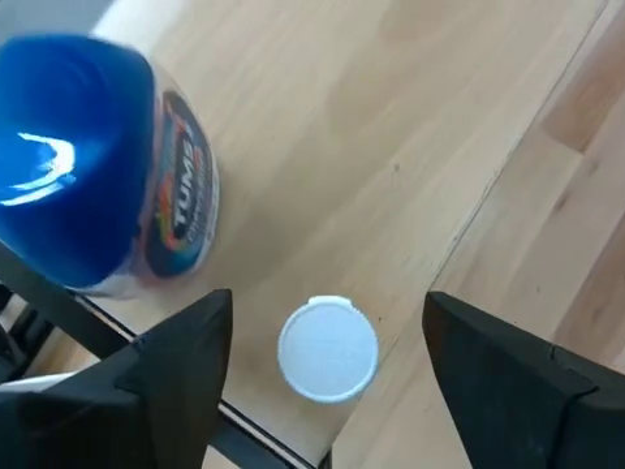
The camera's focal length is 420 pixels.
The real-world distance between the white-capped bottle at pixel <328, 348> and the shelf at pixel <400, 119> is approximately 10.9 cm.
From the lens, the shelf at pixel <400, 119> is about 17.9 cm away.
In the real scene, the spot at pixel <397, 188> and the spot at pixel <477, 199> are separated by 3.2 cm, point to point.
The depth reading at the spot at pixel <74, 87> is 9.7 cm.
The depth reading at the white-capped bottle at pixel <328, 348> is 11.0 cm.
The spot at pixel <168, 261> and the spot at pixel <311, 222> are 6.4 cm apart.
